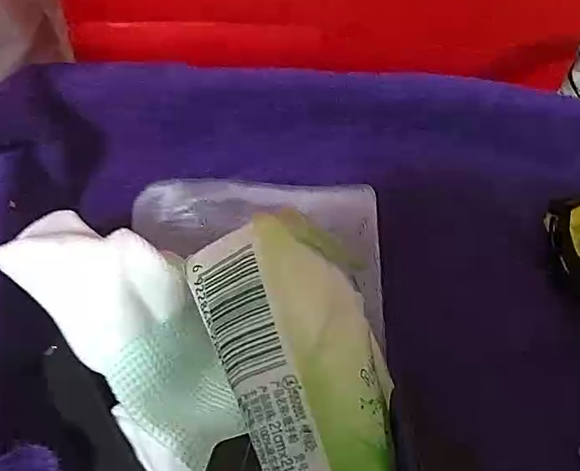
The straight-line distance between the white cloth @ x=115, y=298 and the purple towel @ x=458, y=156 is 6.1 inches.
From the camera, the purple towel @ x=458, y=156 is more distant than the white cloth @ x=115, y=298 by 3.6 inches.
As for the point at x=16, y=105 and the point at x=151, y=119, the farther away is the point at x=151, y=119.
Out of the point at x=441, y=254 and the green tissue pack @ x=299, y=356, closest to the camera is the green tissue pack @ x=299, y=356.
In the real scene, the green tissue pack @ x=299, y=356 and the point at x=141, y=46 are separated by 5.8 inches, point to point.
